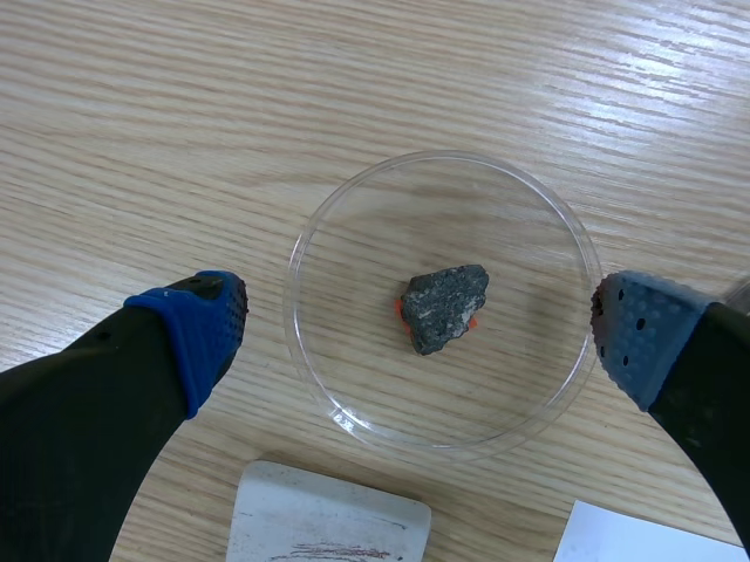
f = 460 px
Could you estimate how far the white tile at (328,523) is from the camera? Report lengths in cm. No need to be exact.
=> 15 cm
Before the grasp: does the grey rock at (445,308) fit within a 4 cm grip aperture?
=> Yep
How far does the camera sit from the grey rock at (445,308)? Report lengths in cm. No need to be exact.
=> 13 cm
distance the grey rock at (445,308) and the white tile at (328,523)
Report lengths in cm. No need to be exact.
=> 8 cm
